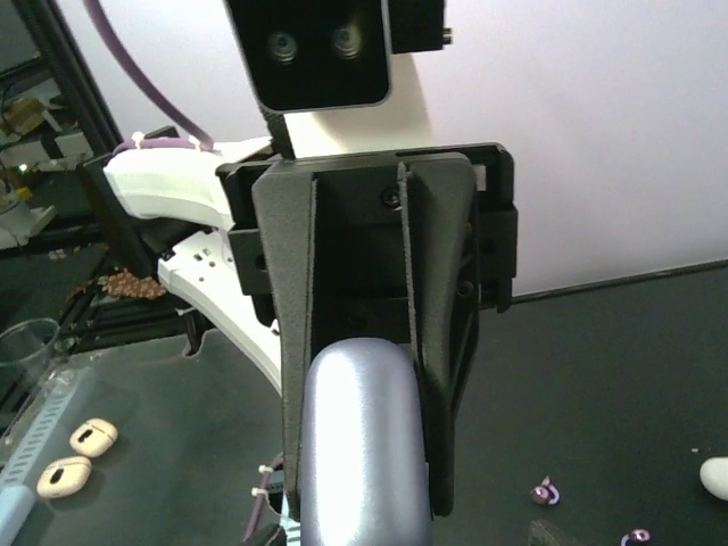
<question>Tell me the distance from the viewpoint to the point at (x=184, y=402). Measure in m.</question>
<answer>Its depth is about 0.69 m.</answer>
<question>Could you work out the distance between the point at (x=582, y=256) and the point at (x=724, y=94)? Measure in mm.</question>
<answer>About 286 mm.</answer>
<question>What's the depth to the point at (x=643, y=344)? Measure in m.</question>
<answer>Depth: 0.61 m.</answer>
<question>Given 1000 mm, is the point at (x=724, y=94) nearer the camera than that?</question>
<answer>Yes.</answer>
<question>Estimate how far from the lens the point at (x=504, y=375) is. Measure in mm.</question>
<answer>Depth: 616 mm.</answer>
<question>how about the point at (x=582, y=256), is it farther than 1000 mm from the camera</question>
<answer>No.</answer>
